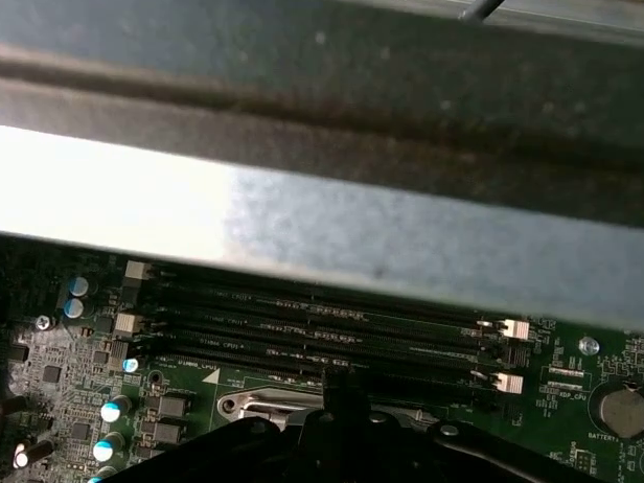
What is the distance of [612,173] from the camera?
27mm

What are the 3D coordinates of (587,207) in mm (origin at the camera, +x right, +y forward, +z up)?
(17, 27, 2)

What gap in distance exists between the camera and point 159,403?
0.544ft

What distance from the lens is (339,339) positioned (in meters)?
0.17

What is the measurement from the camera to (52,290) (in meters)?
0.18

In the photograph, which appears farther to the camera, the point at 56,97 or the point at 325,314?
the point at 325,314

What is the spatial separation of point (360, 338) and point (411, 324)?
0.02 metres

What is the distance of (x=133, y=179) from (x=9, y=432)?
0.20m

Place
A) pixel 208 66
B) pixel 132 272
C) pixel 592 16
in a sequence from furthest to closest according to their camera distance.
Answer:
pixel 592 16, pixel 132 272, pixel 208 66

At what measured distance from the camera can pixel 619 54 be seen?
26mm

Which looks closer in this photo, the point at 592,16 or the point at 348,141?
the point at 348,141

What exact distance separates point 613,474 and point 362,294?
0.13 meters

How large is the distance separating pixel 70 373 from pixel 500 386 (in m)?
0.18

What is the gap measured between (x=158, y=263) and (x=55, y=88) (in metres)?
0.15

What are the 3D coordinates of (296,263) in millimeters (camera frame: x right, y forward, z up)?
(-2, 27, -1)

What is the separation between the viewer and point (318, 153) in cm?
2.7

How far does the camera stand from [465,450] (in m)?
0.09

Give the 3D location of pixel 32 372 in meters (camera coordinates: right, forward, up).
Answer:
(-0.123, 0.173, -0.056)

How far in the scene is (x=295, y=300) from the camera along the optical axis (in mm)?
176

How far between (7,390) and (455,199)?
213 millimetres

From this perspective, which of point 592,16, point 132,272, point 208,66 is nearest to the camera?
point 208,66

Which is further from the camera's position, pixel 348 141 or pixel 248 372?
pixel 248 372

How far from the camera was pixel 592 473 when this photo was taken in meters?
0.17
